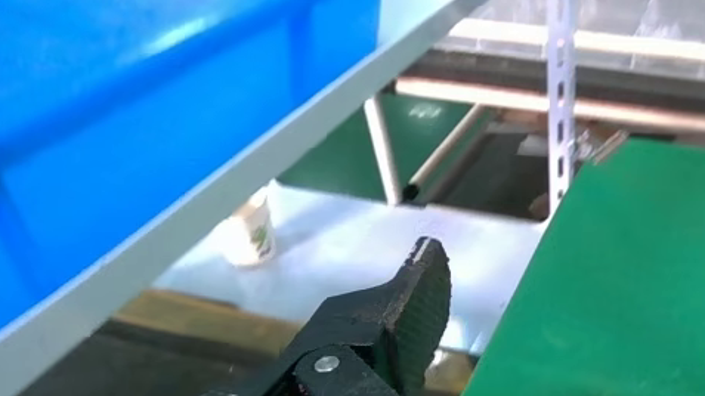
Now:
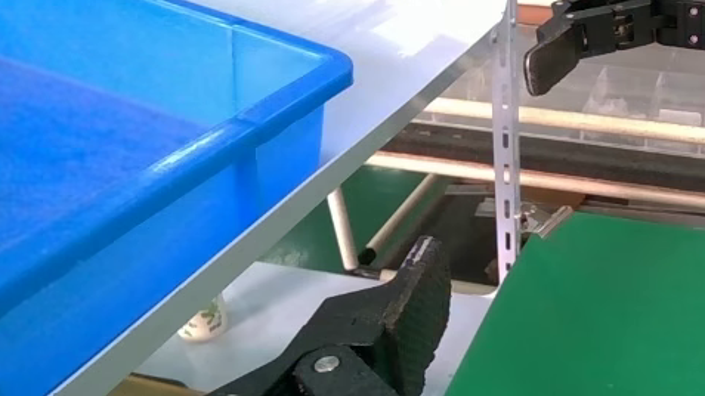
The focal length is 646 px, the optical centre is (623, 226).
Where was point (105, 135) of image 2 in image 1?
[145, 13]
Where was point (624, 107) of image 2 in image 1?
[678, 32]
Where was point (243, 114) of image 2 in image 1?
out of view
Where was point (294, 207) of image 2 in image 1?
[352, 91]
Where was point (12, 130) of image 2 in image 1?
[47, 5]
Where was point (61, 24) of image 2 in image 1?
out of view
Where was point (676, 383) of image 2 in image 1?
out of view
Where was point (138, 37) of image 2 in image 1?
out of view
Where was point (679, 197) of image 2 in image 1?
out of view
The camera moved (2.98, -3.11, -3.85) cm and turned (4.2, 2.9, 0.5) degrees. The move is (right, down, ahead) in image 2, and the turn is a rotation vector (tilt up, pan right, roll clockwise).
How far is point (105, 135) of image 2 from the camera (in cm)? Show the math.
Same point in image 1: (145, 13)
Lens distortion: too large to triangulate
Depth ~ 35.8 cm
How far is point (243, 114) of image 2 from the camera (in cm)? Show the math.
Same point in image 1: out of view, so can't triangulate
Depth ~ 28.9 cm
